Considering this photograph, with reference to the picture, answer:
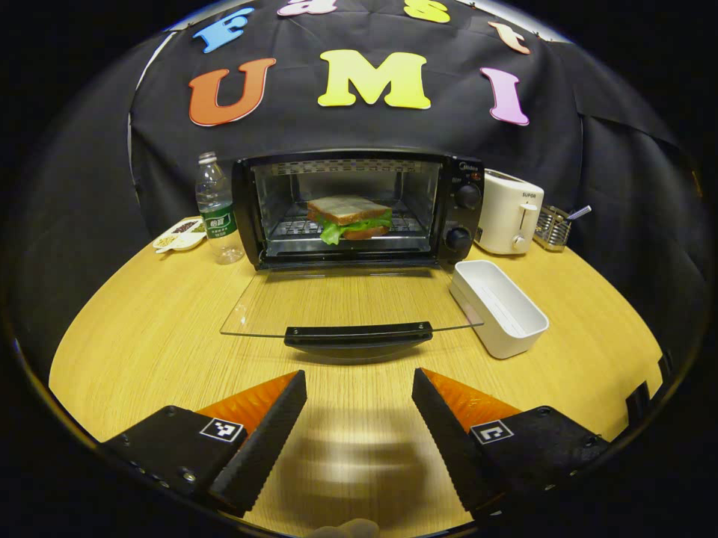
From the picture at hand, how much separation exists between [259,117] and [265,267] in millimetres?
563

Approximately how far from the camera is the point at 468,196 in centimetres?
26.4

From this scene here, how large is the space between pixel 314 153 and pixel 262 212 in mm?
120

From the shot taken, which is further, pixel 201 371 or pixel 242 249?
pixel 242 249

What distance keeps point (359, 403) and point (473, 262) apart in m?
0.24

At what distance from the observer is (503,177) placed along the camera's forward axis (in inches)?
14.84

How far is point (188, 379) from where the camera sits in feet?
0.58

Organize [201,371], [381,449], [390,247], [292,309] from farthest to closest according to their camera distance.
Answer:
[390,247], [292,309], [201,371], [381,449]

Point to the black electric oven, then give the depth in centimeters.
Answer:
[353, 210], 32.6 centimeters

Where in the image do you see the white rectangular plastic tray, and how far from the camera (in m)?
[499, 306], 0.257 m

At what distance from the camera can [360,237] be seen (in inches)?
12.52

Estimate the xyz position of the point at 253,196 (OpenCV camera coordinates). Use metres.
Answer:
(-0.137, -0.107, 0.274)

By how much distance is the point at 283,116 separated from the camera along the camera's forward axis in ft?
1.74

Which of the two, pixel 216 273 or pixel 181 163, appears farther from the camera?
pixel 181 163

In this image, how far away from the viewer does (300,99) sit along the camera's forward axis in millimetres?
506

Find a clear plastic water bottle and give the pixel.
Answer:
(218, 212)

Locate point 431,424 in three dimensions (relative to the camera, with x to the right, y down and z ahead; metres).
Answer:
(0.038, 0.093, 0.096)

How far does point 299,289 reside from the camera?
0.32m

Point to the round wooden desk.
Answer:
(136, 351)

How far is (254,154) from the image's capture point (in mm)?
581

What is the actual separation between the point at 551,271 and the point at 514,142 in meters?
0.56
